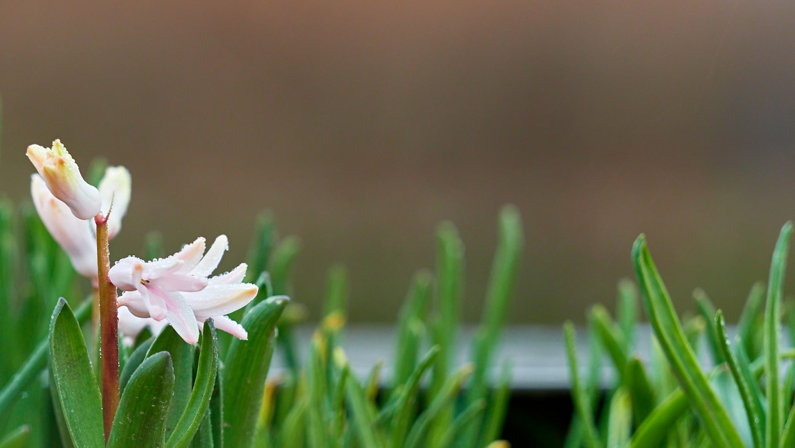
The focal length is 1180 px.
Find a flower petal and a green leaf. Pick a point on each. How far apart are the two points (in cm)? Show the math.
Flower petal: pixel (66, 228), depth ≈ 25.2 cm
Green leaf: pixel (699, 386), depth ≈ 27.5 cm
Offset in the image plane ≈ 14.8 cm
Depth offset = 27.5 - 25.2 = 2.3 cm
Straight-line distance = √(offset in the image plane² + depth offset²) = √(14.8² + 2.3²) = 15.0 cm
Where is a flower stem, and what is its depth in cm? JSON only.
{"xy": [107, 327], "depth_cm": 23.5}
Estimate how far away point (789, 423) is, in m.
0.267
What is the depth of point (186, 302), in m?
0.224
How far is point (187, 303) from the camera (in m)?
0.224
